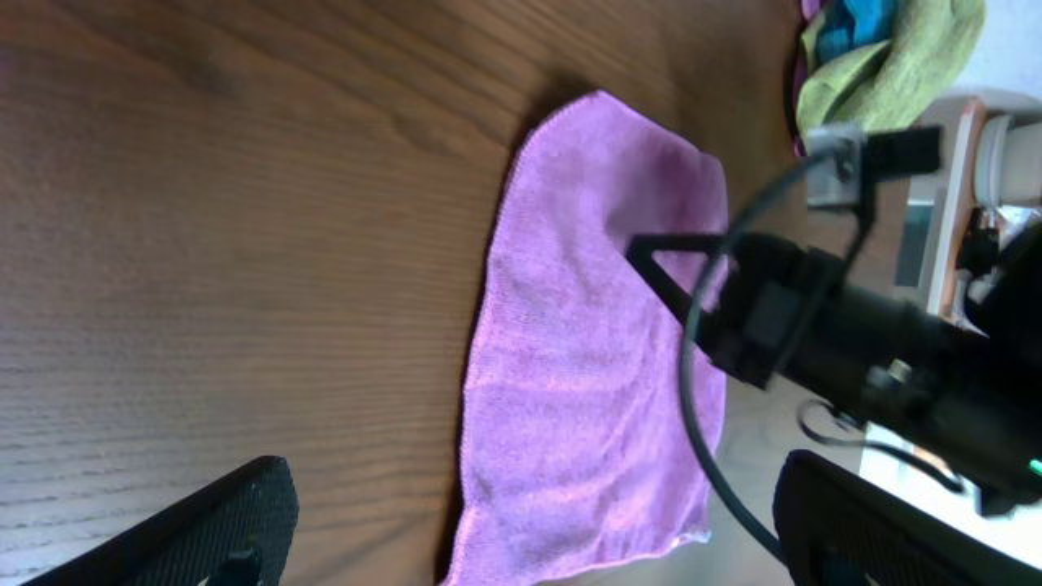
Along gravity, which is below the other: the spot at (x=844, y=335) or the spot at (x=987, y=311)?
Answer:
It's the spot at (x=844, y=335).
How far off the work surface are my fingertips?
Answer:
I'd estimate 5.9 inches.
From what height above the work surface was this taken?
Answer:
It's 8.5 inches up.
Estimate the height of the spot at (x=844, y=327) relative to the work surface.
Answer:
It's 5.7 inches up.
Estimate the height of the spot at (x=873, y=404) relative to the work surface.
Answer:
It's 6.2 inches up.
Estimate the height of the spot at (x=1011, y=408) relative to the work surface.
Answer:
It's 7.9 inches up.
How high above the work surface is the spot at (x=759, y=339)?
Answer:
It's 4.8 inches up.
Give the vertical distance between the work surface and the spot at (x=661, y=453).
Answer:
Its height is 0.0 inches.
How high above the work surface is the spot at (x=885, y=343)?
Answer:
Its height is 6.2 inches.
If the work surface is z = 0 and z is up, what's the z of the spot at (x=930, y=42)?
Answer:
Its height is 3.7 inches.
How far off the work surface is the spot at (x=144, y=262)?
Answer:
Its height is 0.0 inches.
